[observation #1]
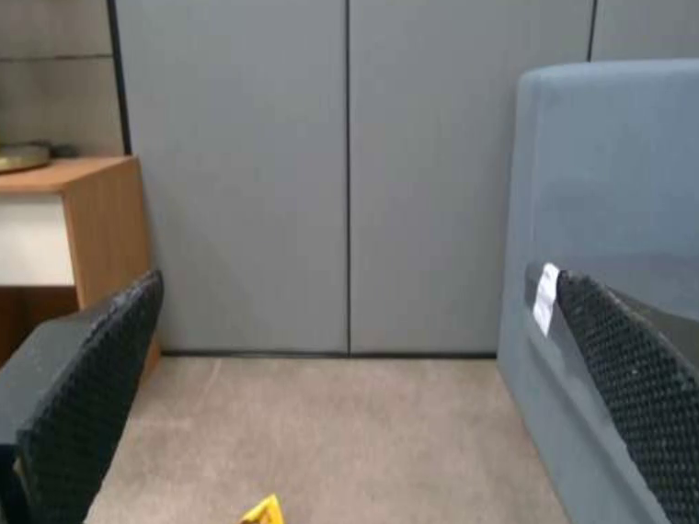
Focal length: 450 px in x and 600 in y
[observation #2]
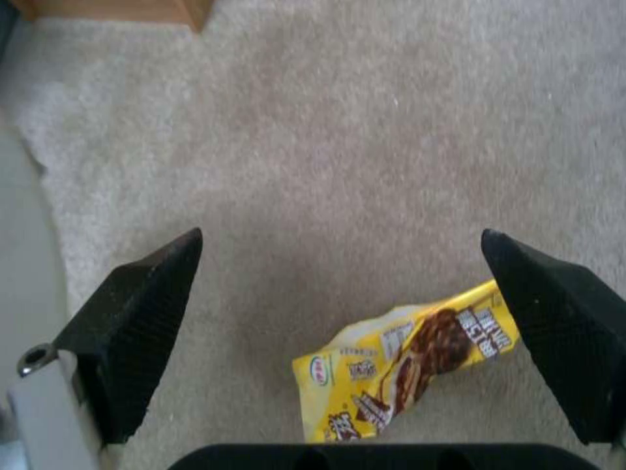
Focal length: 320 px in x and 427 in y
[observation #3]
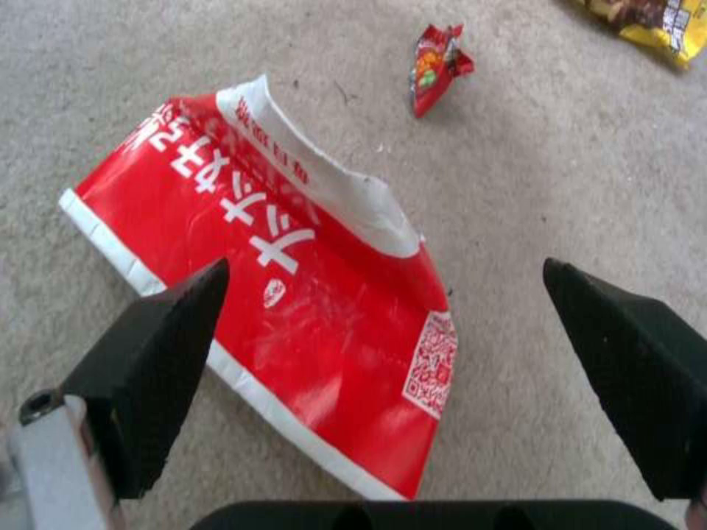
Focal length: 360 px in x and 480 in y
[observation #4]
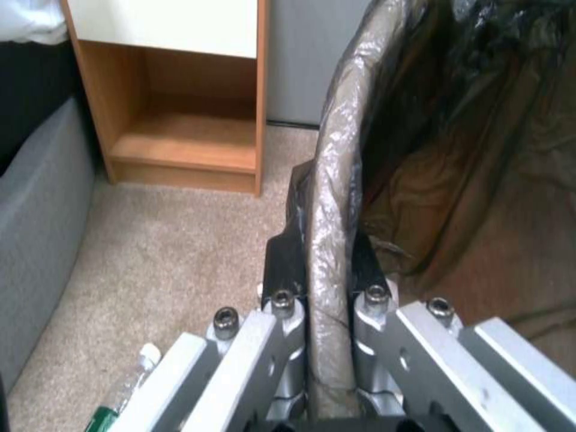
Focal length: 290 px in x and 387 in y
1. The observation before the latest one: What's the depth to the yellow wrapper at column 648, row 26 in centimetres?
Roughly 37.1 centimeters.
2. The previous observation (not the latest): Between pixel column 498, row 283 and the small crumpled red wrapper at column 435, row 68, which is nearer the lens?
Closer: pixel column 498, row 283
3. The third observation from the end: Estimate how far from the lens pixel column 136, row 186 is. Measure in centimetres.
Around 42.3 centimeters.
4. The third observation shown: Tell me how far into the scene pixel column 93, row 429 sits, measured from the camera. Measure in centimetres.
I'd estimate 6.8 centimeters.
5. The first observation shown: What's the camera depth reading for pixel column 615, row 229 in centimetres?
Approximately 92.8 centimeters.
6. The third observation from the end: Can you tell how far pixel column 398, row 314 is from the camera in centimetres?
It's about 27.8 centimeters away.
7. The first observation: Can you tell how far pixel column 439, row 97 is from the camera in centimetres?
Looks like 106.1 centimeters.
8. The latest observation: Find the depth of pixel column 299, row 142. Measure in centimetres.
I'd say 98.9 centimeters.
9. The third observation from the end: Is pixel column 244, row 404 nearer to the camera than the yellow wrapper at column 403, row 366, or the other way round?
That's the yellow wrapper at column 403, row 366.
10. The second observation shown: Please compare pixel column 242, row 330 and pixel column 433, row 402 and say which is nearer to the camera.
The closer one is pixel column 433, row 402.
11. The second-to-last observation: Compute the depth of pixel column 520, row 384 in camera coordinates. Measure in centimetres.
Looks like 19.1 centimeters.
